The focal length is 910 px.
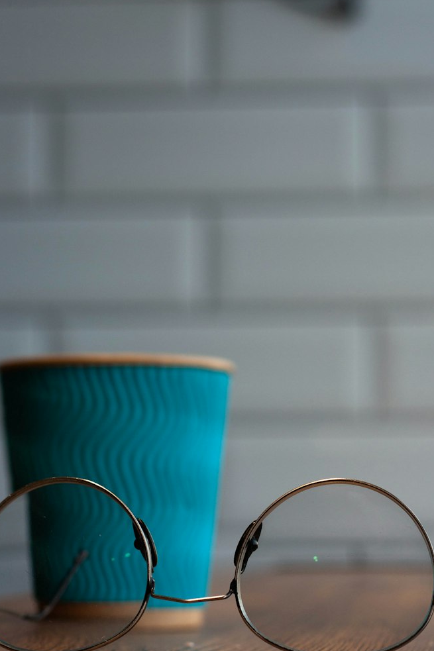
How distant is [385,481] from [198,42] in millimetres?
574

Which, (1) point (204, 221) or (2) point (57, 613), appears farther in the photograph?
(1) point (204, 221)

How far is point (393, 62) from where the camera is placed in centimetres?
109

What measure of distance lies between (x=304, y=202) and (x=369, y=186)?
79 mm

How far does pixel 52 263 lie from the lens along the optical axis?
1.10m

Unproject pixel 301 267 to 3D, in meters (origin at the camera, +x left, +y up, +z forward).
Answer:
(-0.10, 0.07, 1.07)

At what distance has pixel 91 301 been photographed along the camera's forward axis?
109cm

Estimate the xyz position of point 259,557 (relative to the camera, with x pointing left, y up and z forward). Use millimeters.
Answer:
(-19, -104, 407)

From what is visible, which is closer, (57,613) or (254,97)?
(57,613)

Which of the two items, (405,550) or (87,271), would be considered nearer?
(405,550)

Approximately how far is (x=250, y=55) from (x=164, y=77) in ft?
0.35

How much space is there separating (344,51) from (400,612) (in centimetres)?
82

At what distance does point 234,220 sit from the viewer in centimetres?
109

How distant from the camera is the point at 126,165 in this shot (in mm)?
1100

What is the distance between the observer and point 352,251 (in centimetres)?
107

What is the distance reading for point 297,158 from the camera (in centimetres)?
108

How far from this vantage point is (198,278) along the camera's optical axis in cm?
109

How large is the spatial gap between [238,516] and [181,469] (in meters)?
0.62

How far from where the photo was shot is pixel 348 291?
107cm

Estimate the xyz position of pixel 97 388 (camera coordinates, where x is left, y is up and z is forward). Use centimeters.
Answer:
(6, -3, 44)

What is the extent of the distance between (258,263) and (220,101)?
203 mm
